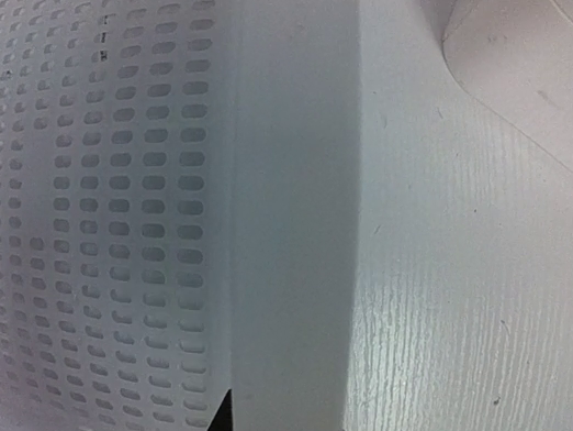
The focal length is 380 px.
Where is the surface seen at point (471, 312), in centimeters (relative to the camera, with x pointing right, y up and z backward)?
(8.3, -4.3, -15.1)

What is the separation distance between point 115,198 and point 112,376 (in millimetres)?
85

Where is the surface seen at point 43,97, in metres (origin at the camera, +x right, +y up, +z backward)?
(-0.120, 0.058, -0.152)

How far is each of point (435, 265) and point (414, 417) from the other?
74 millimetres

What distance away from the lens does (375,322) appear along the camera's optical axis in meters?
0.153

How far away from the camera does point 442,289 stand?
0.495 ft

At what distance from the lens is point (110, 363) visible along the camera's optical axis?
15.5 centimetres

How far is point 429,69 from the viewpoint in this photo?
147 millimetres

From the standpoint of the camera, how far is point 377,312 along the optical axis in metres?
0.153

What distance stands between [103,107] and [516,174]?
18.8 cm

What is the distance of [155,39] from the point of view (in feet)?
0.483

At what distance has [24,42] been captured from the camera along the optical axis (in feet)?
0.497

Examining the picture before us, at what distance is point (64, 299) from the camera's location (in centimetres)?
15.5

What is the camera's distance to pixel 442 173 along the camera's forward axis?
149 mm

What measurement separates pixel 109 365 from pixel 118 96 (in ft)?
0.409

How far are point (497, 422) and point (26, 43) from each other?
315 millimetres

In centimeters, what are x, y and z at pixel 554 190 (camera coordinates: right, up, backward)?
(12.7, 1.1, -14.6)

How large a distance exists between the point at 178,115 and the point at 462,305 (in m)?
0.147
